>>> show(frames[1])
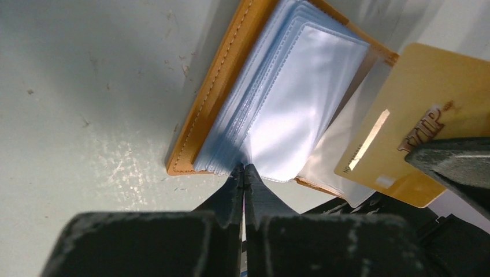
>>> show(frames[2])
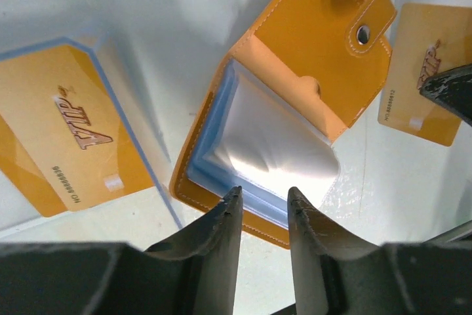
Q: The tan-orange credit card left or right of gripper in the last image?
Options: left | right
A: right
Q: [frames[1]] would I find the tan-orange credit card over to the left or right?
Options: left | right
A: right
